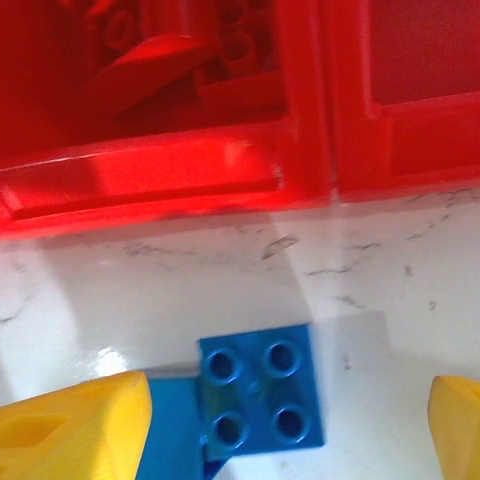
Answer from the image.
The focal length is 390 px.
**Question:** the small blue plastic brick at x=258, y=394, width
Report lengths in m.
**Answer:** 0.031 m.

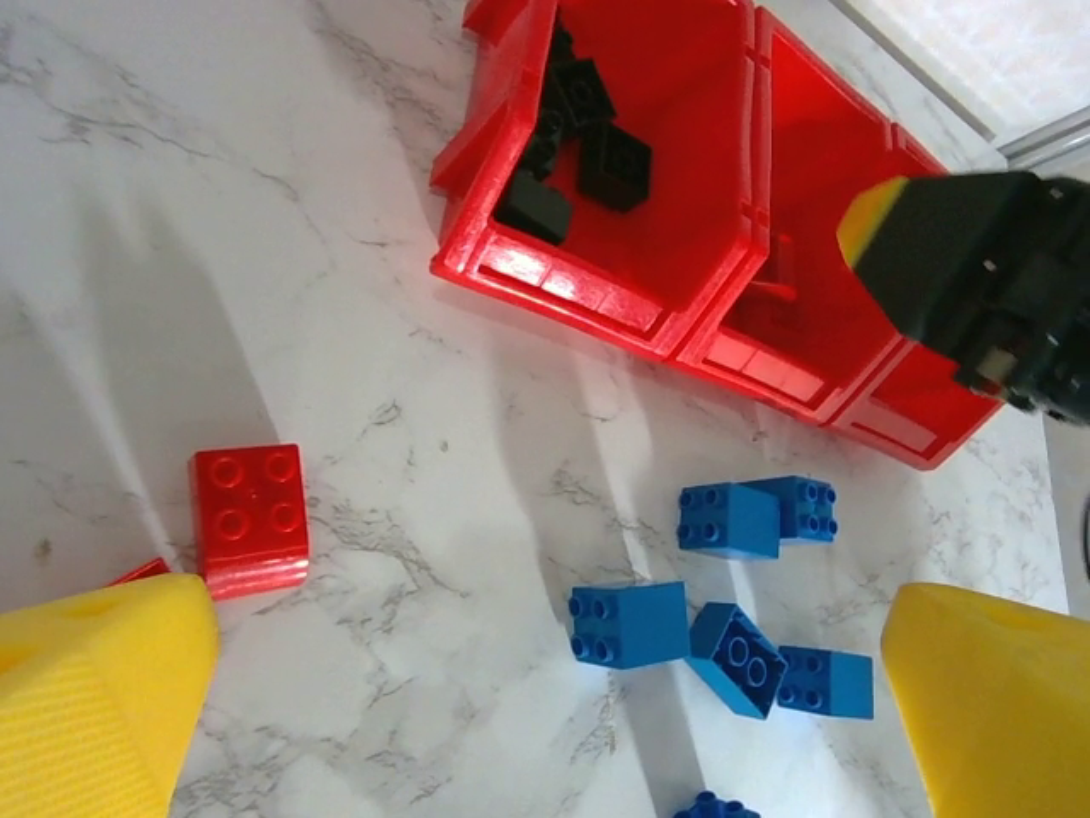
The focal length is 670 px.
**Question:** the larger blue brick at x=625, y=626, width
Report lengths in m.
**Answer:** 0.032 m.

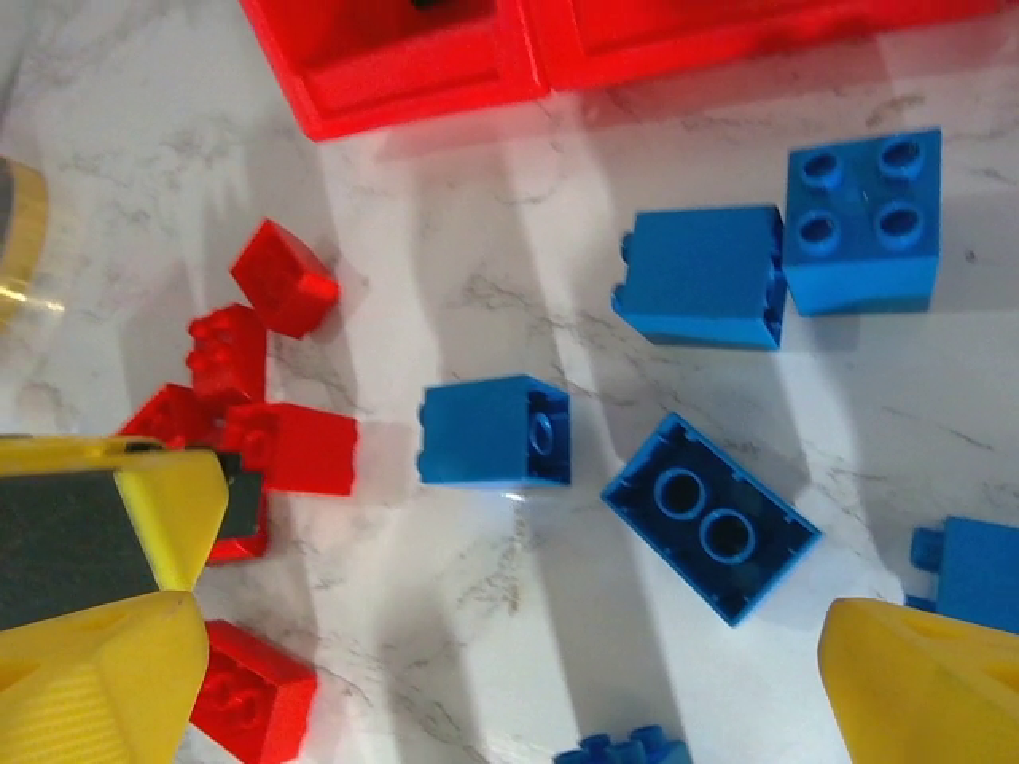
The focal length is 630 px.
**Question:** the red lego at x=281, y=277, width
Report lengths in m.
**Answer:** 0.035 m.

